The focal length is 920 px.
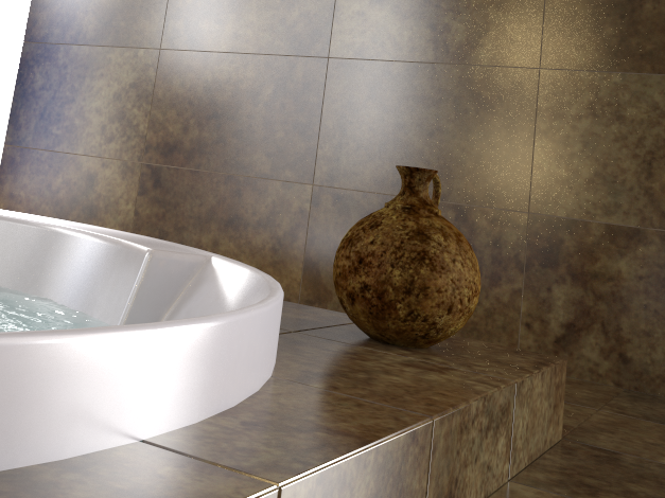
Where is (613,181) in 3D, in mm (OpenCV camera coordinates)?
(659, -162, 2235)

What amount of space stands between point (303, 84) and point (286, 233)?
417mm

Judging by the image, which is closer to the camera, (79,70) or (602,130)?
(602,130)

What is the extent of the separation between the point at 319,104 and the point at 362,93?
0.43 feet

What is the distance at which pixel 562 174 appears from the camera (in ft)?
7.49

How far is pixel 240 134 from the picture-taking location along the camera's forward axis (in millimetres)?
2664

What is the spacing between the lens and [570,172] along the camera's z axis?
228 centimetres

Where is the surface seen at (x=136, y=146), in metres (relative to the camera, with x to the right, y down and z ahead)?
(-0.60, -0.30, 2.82)

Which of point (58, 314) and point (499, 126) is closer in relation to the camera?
point (58, 314)

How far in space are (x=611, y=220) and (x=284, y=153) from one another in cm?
88

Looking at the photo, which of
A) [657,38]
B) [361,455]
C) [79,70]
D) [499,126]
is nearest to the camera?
[361,455]

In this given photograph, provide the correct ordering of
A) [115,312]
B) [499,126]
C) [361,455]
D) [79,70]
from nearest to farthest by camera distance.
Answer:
[361,455] → [115,312] → [499,126] → [79,70]

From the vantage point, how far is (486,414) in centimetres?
120

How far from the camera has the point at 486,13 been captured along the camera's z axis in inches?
92.7

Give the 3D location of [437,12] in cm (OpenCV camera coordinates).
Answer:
(29, -62, 241)

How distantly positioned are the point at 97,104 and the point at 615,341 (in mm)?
1661

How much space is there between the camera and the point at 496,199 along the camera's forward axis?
7.72 ft

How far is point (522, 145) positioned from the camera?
2.32m

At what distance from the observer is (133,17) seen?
2.84 m

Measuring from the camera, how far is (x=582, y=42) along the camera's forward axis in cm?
226

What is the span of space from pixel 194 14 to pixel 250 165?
0.52m

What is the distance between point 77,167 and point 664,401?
5.84 ft
